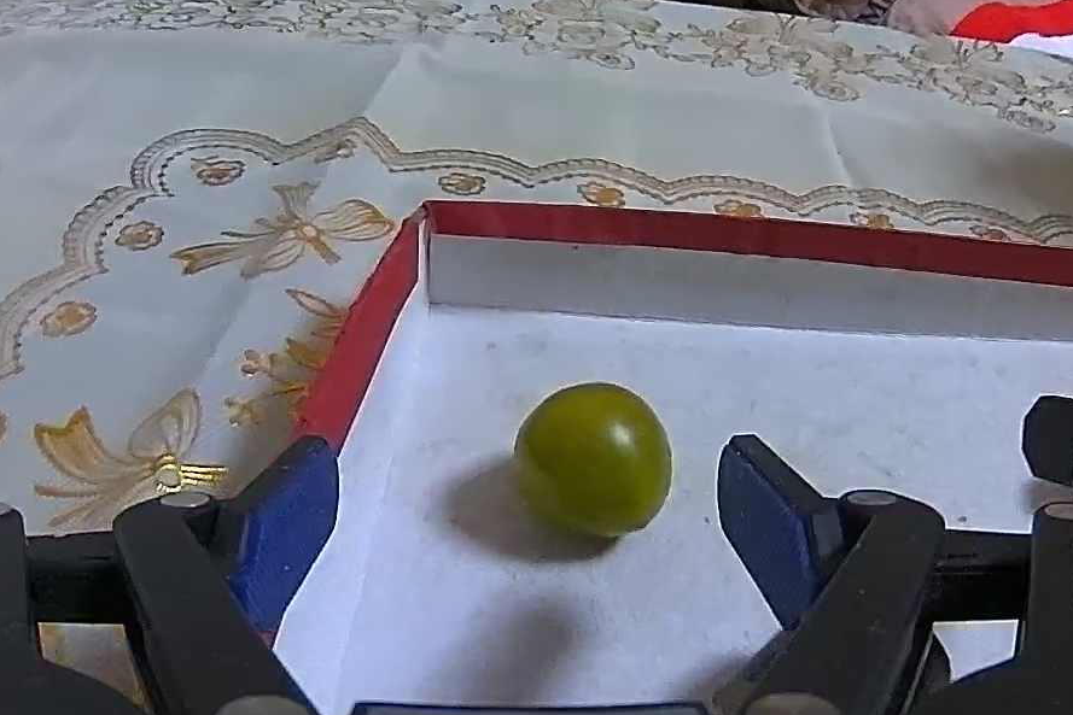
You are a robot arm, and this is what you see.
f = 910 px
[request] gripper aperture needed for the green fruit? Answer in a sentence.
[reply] A grasp on the green fruit requires a jaw opening of about 3.4 centimeters.
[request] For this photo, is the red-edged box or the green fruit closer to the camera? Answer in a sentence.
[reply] Comparing the red-edged box with the green fruit, the nearer to the camera is the green fruit.
